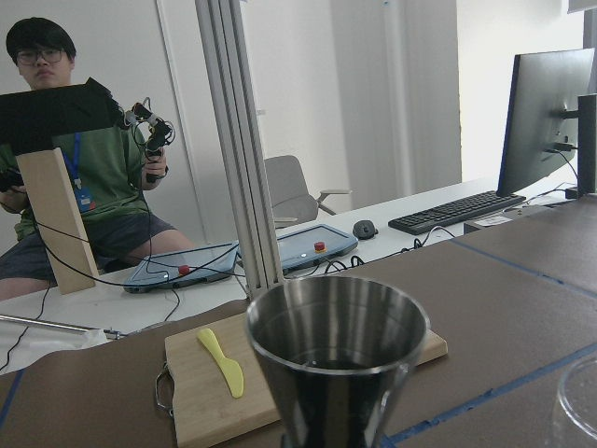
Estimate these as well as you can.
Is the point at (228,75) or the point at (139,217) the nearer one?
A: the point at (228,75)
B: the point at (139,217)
A
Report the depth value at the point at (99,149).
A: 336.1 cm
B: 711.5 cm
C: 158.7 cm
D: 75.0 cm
C
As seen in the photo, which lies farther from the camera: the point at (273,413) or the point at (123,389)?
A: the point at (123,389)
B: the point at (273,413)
A
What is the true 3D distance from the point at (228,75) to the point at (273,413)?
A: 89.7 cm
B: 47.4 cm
B
